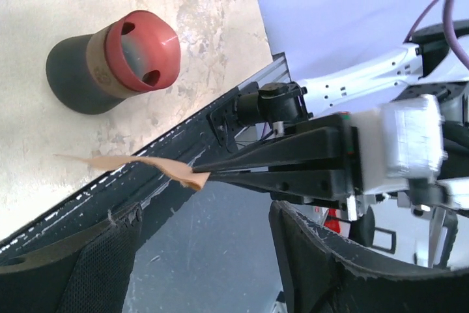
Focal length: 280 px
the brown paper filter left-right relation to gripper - Left
